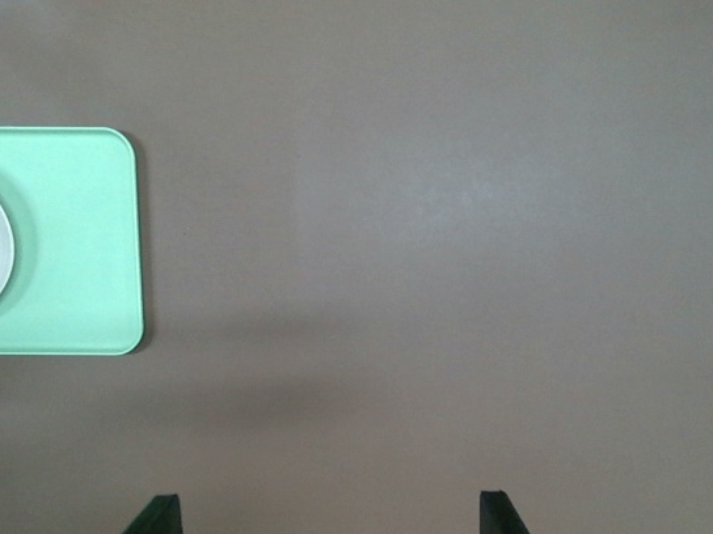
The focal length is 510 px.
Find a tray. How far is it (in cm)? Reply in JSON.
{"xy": [63, 183], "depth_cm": 58.7}
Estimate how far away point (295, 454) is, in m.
0.631
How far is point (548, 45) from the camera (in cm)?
56.7
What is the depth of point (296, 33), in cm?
56.7
